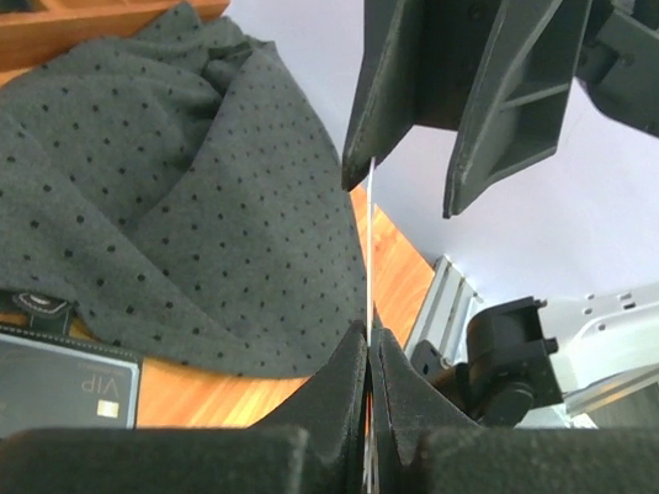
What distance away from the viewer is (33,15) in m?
0.366

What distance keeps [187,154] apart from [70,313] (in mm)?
167

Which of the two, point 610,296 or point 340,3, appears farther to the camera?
point 340,3

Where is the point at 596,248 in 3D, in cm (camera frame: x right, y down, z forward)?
(35.8, 0.1, 68.3)

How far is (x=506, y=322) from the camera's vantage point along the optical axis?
419mm

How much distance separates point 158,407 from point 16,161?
0.158m

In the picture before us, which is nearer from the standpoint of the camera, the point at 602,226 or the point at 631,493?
the point at 631,493

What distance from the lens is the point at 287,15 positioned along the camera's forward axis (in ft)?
2.284

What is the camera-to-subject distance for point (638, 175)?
62.8cm

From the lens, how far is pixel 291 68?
0.721m

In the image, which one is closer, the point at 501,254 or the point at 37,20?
the point at 37,20

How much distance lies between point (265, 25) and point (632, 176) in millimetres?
505

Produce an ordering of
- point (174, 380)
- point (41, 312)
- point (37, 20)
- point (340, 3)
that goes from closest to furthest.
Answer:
point (41, 312) → point (174, 380) → point (37, 20) → point (340, 3)

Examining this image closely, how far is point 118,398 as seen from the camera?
0.980 feet

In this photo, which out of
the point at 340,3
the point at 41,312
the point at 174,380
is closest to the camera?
the point at 41,312

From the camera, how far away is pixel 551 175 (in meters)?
0.667

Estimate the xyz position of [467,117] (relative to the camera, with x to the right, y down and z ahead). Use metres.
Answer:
(0.039, -0.036, 0.147)

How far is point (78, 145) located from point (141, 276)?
10.8cm

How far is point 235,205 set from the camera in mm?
405

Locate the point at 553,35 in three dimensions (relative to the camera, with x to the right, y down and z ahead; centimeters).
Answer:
(7.8, -7.3, 18.0)

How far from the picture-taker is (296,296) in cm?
43.8

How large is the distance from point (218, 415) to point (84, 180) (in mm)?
178

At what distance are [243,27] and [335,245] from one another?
0.386 meters
